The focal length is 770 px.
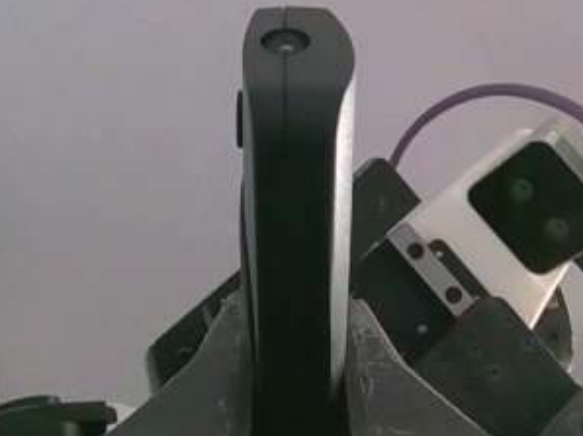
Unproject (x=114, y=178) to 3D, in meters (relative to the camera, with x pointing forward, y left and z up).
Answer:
(0.752, 0.173, 0.039)

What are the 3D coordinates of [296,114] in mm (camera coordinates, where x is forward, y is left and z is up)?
(79, -1, 11)

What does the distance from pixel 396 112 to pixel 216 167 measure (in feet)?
0.629

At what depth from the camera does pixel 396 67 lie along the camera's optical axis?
2.508 ft

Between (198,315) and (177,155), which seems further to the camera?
(177,155)

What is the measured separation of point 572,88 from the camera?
80.4 centimetres

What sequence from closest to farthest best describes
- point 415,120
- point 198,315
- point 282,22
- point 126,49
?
point 282,22 < point 198,315 < point 126,49 < point 415,120

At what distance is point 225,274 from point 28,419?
0.358 m

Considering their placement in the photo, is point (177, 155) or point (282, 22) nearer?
point (282, 22)

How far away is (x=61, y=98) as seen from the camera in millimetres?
719

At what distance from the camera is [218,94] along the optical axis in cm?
74.3

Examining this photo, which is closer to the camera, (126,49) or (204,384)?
(204,384)

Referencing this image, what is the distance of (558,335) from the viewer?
1.086 ft

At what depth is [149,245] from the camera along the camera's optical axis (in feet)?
2.556

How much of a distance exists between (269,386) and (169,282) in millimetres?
713

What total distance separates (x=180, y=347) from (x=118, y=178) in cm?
52.4

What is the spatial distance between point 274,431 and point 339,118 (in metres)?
0.041

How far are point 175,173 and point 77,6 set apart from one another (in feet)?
0.592

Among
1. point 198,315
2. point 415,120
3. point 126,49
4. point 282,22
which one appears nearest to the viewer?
point 282,22

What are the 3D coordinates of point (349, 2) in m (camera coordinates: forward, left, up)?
(0.736, -0.056, 0.210)

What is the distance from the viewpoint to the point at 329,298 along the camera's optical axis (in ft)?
0.295

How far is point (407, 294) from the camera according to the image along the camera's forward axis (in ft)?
0.915

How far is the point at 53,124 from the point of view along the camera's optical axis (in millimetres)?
725
